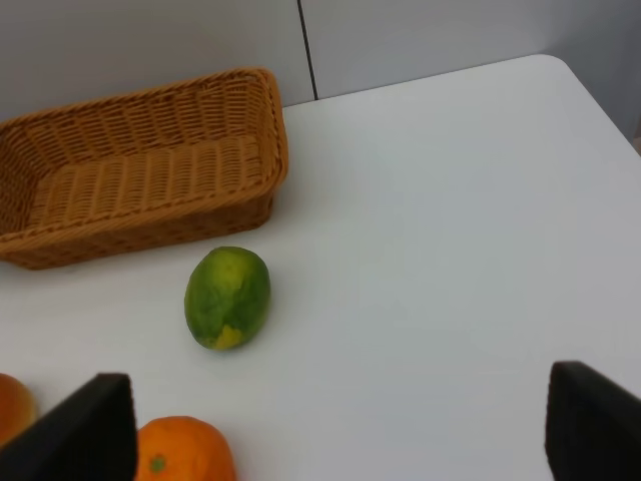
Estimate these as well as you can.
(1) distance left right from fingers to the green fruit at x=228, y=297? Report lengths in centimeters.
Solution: Left: 6.9 cm.
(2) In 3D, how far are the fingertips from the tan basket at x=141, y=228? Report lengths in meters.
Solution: About 0.433 m.
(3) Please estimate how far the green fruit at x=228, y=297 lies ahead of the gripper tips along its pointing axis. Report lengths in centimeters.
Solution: About 29.0 cm.
